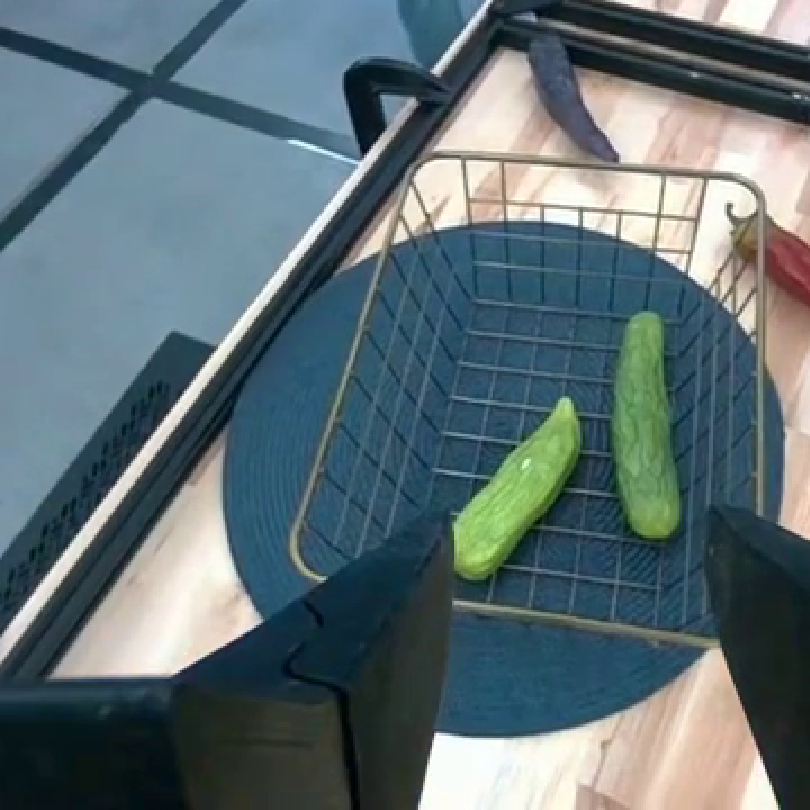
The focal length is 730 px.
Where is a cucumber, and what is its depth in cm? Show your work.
Pixel: (520, 491)
Edge pixels: (496, 472), (545, 512)
Size in pixels = √((545 − 496)² + (512 − 472)²) = 63 px
Physical size ≈ 3.9 cm
Depth = focal length × physical size / size in pixels = 730 × 3.9 / 63 = 45.2 cm
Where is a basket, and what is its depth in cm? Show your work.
Pixel: (520, 268)
Edge pixels: (350, 355), (759, 417)
Size in pixels = √((759 − 350)² + (417 − 355)²) = 414 px
Physical size ≈ 29.8 cm
Depth = focal length × physical size / size in pixels = 730 × 29.8 / 414 = 52.5 cm
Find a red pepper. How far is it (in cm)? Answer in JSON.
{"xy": [797, 266], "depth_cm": 52.6}
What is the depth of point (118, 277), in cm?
168.3
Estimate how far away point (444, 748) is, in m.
0.417
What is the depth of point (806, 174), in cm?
60.9
